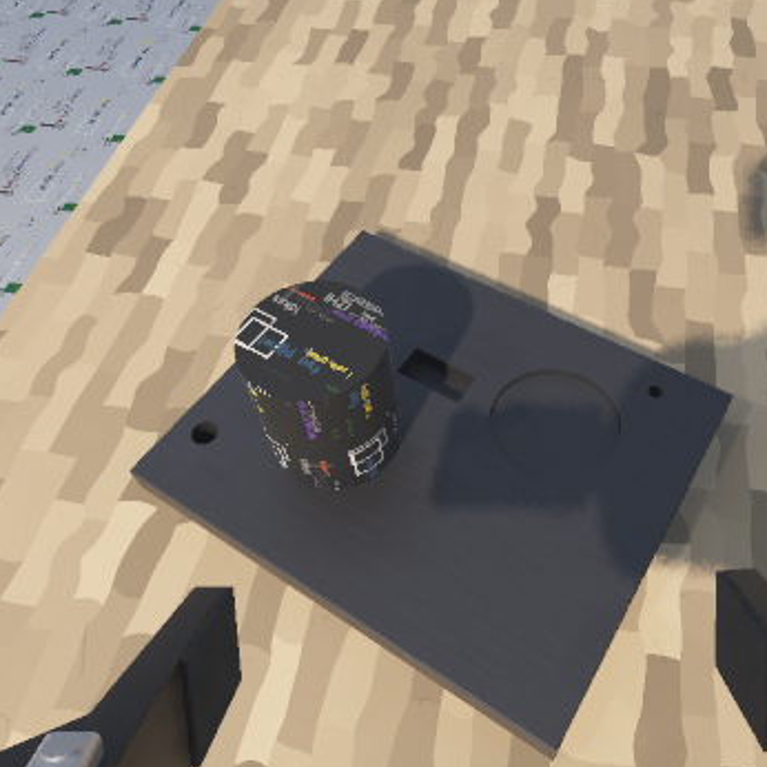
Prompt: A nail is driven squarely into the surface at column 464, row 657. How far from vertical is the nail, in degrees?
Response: 0

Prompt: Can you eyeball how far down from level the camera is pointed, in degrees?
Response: 55

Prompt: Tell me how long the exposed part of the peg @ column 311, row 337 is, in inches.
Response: 2

